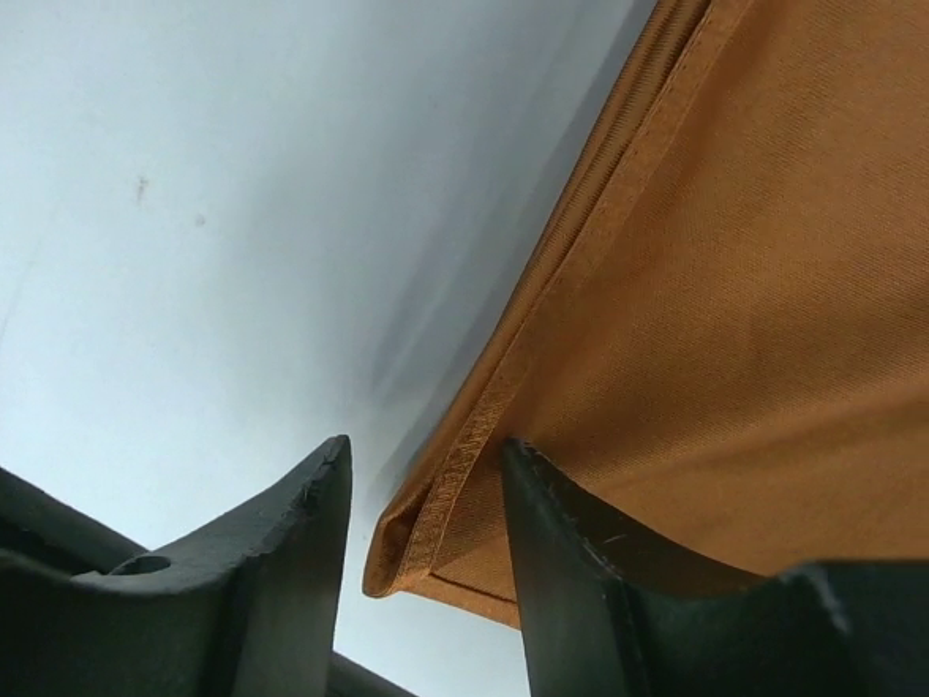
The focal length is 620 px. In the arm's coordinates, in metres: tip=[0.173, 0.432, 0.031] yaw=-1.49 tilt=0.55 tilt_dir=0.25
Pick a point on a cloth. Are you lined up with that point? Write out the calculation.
Cloth: at (708, 316)
Going straight down, the gripper lands at: (428, 442)
Gap right in the picture ≈ 0.065 m
Gap up in the picture ≈ 0.032 m
Picture right, in the arm's axes = (cos(yaw), sin(yaw)) = (cos(-1.49), sin(-1.49)) = (0.081, -0.997)
Picture up, in the arm's axes = (-sin(yaw), cos(yaw)) = (0.997, 0.081)
Move = gap right * picture right + gap up * picture up = 0.065 * (0.081, -0.997) + 0.032 * (0.997, 0.081) = (0.037, -0.062) m
Target = tip + move = (0.173, 0.432) + (0.037, -0.062) = (0.210, 0.370) m
Length of the move = sqrt(0.037^2 + (-0.062)^2) = 0.072 m
Lined up (within 0.02 m)? 0.072 >= 0.02, so no
